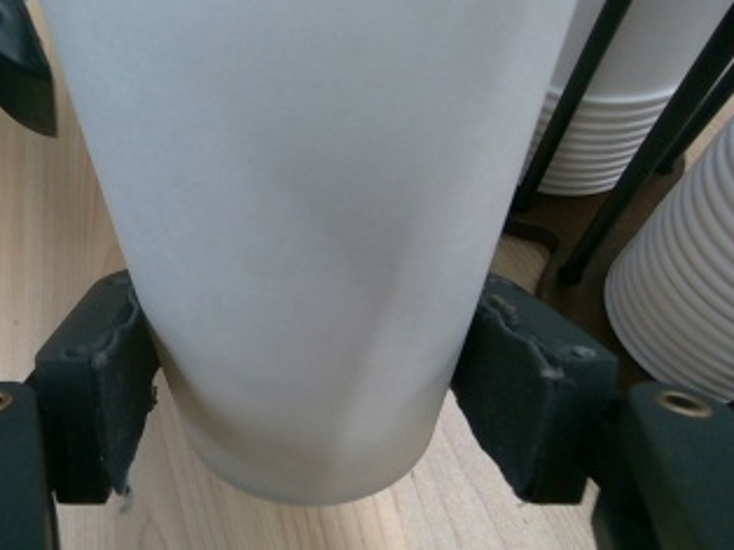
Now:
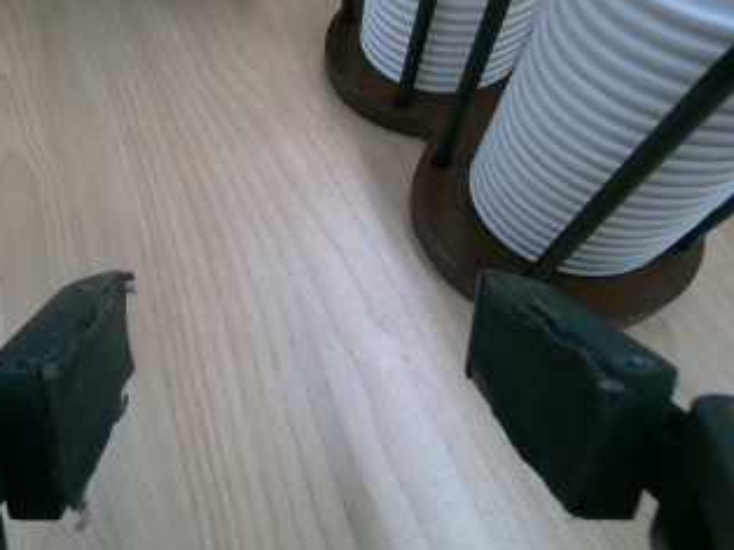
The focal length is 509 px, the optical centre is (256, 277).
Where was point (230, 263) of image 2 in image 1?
hidden
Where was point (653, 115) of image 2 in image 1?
out of view
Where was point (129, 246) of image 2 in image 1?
hidden
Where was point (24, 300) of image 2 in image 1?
hidden
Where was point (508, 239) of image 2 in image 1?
[660, 374]
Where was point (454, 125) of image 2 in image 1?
[593, 245]
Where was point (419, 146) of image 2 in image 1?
[540, 253]
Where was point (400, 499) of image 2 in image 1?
out of view
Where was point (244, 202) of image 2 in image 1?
hidden
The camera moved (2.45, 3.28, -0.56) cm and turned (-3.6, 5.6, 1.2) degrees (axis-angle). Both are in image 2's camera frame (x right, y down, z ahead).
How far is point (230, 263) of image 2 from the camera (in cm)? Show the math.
Same point in image 1: hidden, so can't triangulate
Estimated depth: about 20.7 cm
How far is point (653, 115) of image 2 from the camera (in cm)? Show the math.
Same point in image 1: out of view, so can't triangulate
Estimated depth: about 12.5 cm
